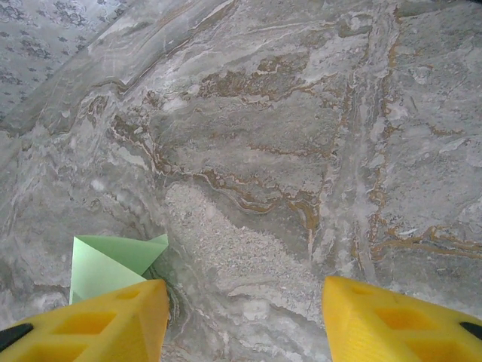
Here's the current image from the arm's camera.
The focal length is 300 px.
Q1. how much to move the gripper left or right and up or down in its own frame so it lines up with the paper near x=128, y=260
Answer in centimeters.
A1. Left: 10.8 centimeters, then down: 11.4 centimeters

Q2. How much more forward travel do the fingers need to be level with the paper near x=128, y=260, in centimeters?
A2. About 15.0 centimeters

